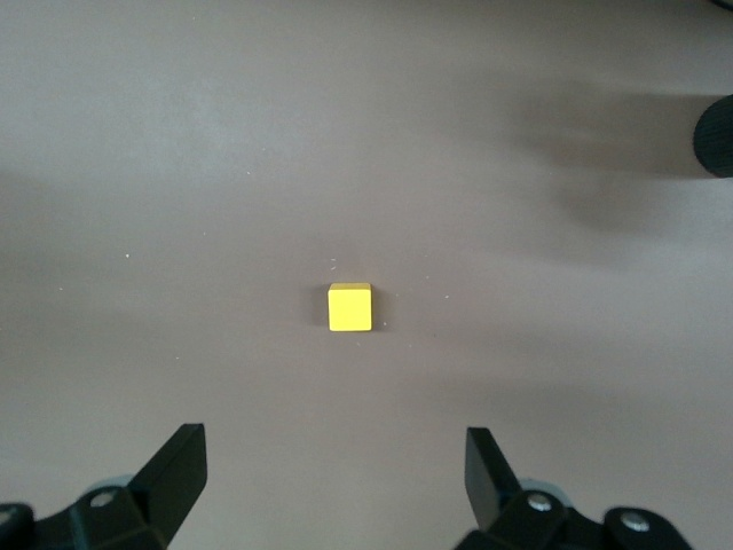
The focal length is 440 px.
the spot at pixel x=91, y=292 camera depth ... 58.2 cm.
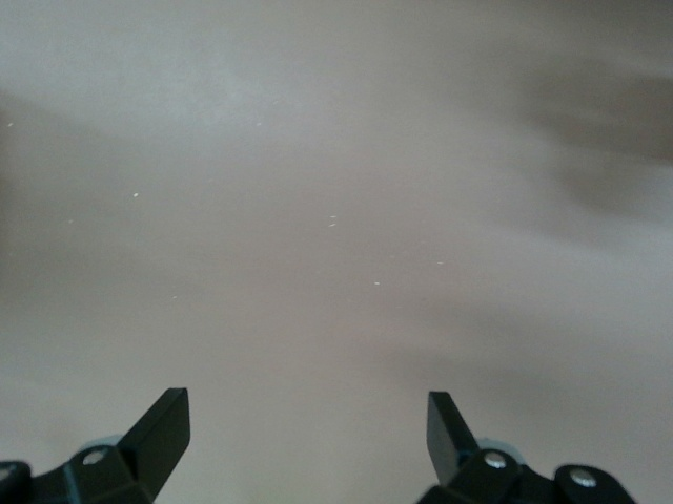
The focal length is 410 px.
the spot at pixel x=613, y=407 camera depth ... 54.7 cm.
